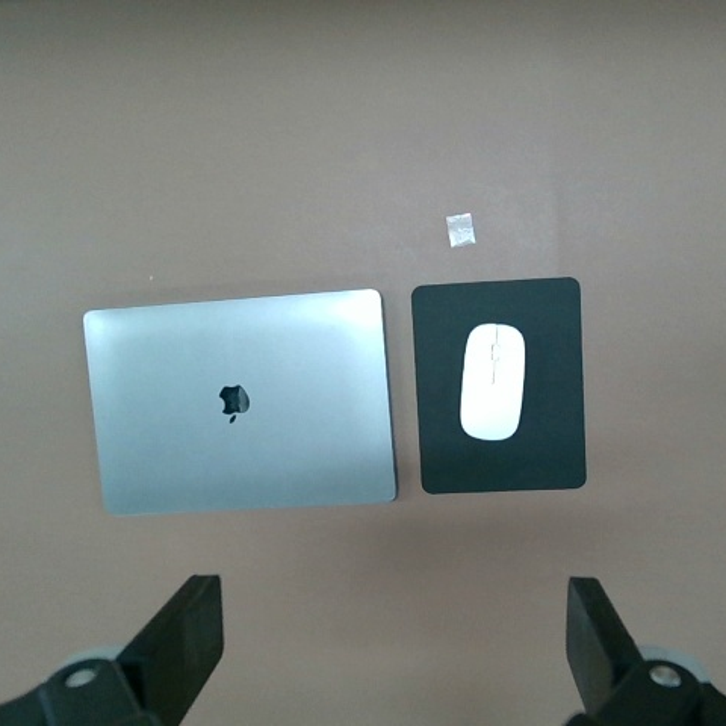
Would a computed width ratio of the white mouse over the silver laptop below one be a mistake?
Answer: No
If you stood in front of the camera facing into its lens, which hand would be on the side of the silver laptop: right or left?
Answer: Right
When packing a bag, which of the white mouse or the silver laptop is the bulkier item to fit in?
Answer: The silver laptop
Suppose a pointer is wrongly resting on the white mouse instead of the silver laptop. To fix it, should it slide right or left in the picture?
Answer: Left
